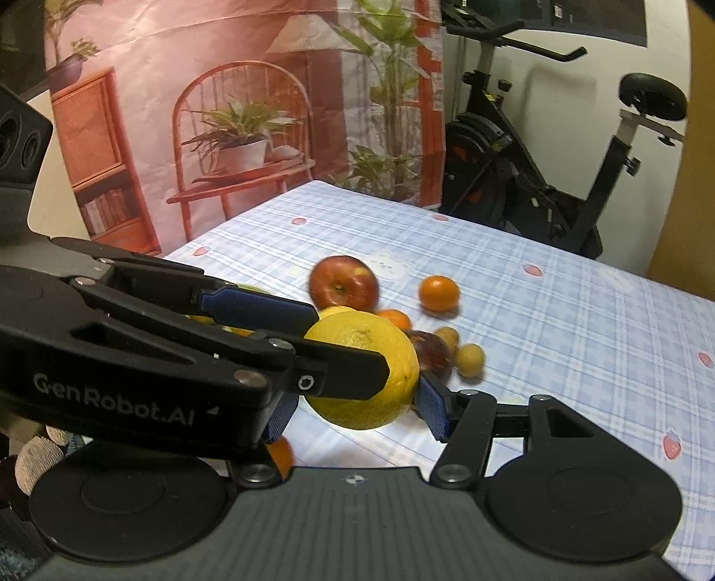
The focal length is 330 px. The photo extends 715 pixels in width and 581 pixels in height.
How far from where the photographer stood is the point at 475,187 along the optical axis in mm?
1206

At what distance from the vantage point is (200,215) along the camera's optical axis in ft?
2.982

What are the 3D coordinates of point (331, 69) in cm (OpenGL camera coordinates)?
(-6.9, 67.5, -83.8)

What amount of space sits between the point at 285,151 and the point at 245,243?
0.582 metres

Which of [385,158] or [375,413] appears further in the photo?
[385,158]

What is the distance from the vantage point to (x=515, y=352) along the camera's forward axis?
27.7cm

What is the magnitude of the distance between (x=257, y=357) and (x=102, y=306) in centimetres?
4.9

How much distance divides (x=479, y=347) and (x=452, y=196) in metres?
1.187

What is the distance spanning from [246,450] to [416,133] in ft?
3.927

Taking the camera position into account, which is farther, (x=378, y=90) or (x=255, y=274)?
(x=378, y=90)

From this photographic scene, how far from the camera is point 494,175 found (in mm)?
1091

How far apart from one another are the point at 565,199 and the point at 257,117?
3.213 feet

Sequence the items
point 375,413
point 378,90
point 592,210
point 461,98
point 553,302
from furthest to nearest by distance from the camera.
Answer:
point 461,98 → point 378,90 → point 592,210 → point 553,302 → point 375,413

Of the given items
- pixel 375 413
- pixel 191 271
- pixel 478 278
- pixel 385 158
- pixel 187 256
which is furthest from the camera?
pixel 385 158

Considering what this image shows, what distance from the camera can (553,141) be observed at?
1072mm

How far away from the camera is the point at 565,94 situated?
0.924 m

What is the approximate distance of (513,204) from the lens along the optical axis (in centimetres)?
110.3

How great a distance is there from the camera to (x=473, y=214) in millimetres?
1265

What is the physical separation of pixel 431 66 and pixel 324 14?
0.422 metres

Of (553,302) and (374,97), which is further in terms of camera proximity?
(374,97)

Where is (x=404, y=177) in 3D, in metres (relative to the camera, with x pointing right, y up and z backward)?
(0.178, 0.420, -1.146)

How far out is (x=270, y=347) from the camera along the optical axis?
0.082 m

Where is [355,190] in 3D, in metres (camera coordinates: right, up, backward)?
(0.003, 0.353, -1.105)
